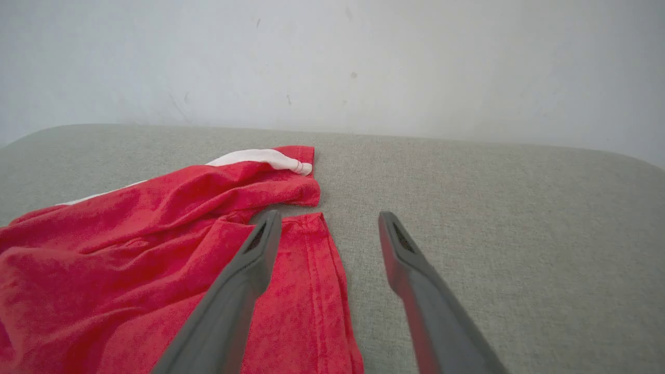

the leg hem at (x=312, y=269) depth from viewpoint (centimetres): 19.4
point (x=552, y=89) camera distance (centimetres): 38.2
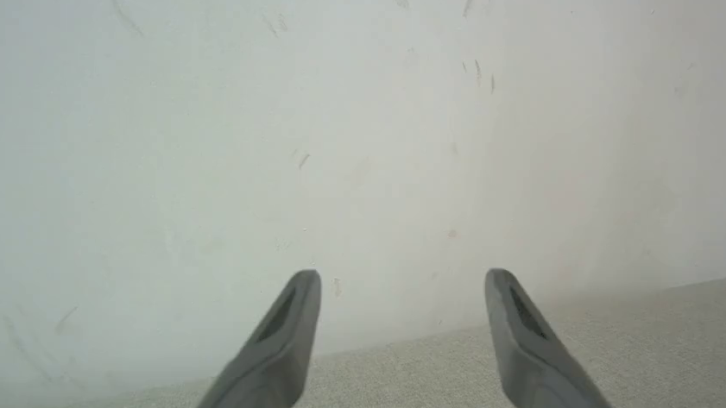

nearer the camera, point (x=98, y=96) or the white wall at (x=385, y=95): point (x=98, y=96)
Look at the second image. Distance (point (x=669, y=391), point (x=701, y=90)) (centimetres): 40.2
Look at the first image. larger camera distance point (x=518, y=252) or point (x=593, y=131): point (x=593, y=131)
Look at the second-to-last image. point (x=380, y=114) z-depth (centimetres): 47.1
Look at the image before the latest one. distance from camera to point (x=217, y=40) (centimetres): 43.8
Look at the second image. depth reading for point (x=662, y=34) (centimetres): 43.0
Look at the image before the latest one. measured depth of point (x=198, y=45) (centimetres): 45.0
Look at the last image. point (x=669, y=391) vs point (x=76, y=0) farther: point (x=76, y=0)
